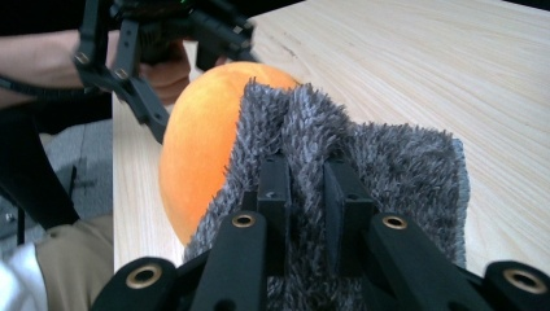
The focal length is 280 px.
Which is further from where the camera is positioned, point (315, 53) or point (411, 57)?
point (315, 53)

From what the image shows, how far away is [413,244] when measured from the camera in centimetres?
6.1

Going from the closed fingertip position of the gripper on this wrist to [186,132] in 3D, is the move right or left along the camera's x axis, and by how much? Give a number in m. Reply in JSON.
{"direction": "left", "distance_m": 0.052}

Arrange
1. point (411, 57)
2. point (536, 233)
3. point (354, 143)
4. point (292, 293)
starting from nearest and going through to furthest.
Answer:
1. point (292, 293)
2. point (354, 143)
3. point (536, 233)
4. point (411, 57)

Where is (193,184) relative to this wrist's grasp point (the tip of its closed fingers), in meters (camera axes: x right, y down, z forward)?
(-0.047, 0.007, 0.022)

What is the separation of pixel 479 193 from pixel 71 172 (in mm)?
1561

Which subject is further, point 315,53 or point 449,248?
point 315,53

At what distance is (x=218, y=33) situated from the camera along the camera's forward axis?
20.8 centimetres

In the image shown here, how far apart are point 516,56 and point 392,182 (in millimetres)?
355

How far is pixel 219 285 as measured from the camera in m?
0.049

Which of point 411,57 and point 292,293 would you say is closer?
point 292,293

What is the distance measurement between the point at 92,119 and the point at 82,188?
0.314 metres

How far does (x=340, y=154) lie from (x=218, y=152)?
5.9 centimetres

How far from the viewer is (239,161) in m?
0.097

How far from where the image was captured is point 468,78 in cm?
31.2

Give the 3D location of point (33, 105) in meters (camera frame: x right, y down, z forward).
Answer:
(-0.302, -0.062, 0.350)

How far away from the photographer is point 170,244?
221 mm

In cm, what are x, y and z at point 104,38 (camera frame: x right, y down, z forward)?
(-10.9, -7.5, 17.8)

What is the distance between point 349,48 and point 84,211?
4.009 ft

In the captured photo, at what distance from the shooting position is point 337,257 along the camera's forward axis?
3.01 inches

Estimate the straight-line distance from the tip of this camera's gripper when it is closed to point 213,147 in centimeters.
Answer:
4.4

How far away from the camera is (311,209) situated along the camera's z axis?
0.087 meters

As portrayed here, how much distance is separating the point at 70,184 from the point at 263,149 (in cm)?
148.3

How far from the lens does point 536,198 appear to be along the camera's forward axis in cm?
20.1

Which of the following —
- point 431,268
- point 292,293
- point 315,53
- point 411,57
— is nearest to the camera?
point 431,268

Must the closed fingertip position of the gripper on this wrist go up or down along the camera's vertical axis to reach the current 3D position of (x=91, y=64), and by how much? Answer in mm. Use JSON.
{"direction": "up", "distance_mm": 62}

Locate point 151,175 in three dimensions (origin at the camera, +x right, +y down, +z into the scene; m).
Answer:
(-0.123, 0.020, 0.279)
